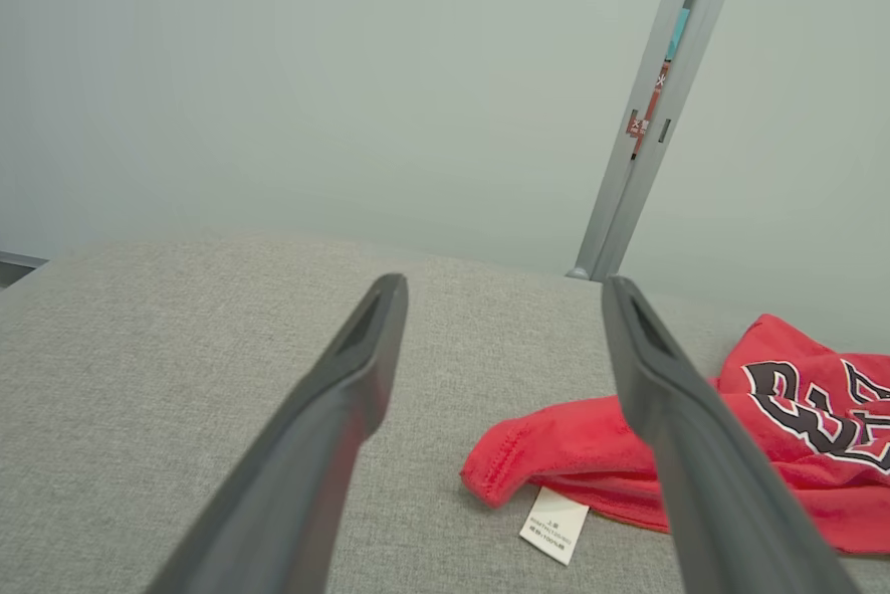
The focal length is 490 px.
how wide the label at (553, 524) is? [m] 0.025
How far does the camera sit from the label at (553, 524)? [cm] 23.6
